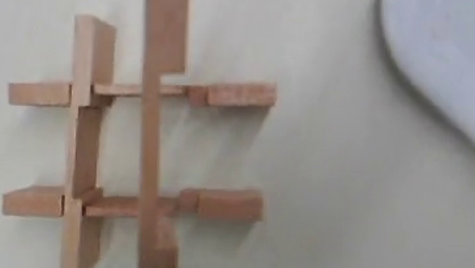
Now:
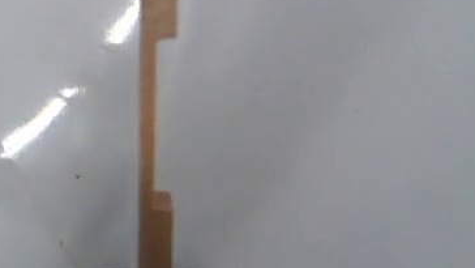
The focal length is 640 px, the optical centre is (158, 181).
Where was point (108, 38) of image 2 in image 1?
out of view
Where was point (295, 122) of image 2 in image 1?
out of view
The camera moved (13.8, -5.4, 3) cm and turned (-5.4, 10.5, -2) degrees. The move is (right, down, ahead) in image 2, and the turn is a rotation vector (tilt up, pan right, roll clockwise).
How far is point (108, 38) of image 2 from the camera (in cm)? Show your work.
Match in image 1: out of view, so can't triangulate
Depth ~ 16.1 cm
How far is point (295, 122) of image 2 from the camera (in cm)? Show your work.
Match in image 1: out of view, so can't triangulate
Depth ~ 16.6 cm
